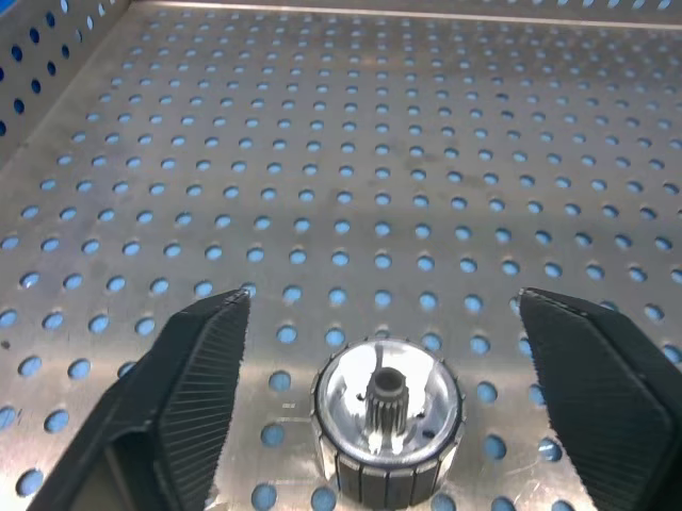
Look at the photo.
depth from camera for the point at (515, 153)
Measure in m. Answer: 0.251
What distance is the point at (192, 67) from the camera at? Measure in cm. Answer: 29.5
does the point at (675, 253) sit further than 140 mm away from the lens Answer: Yes
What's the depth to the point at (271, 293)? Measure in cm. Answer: 19.1
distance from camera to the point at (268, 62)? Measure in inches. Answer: 11.8
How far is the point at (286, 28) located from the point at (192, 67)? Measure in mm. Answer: 84
